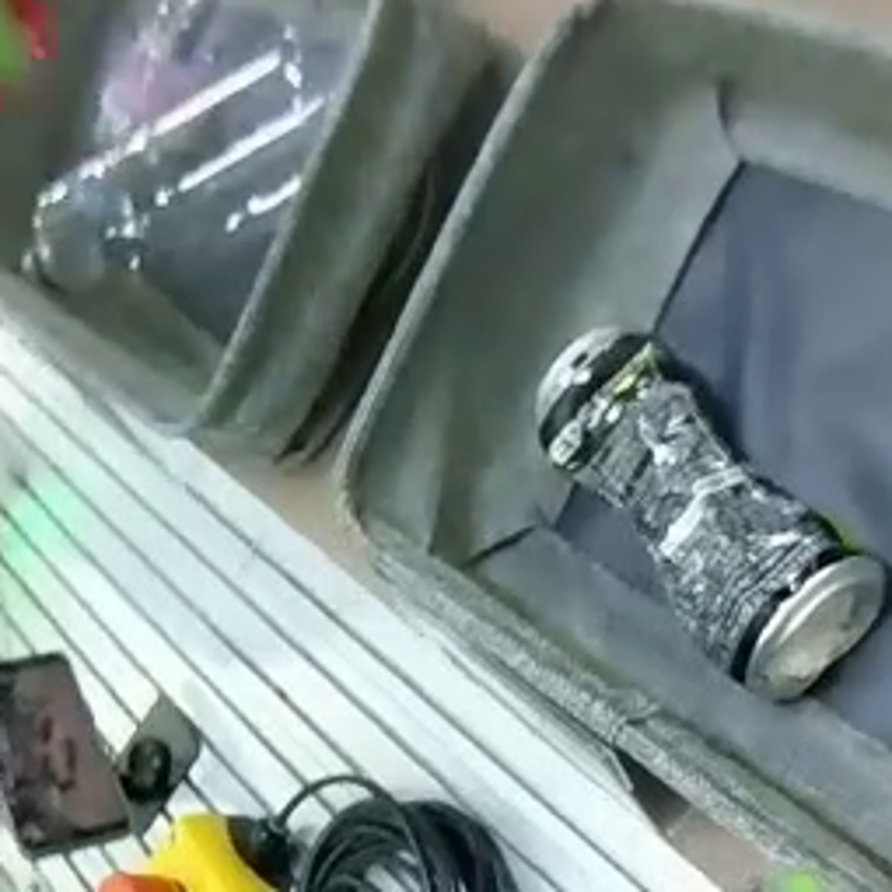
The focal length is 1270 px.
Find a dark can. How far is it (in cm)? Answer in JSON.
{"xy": [774, 596], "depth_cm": 37.5}
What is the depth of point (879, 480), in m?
0.399
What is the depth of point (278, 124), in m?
0.617
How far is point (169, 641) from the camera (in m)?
0.847
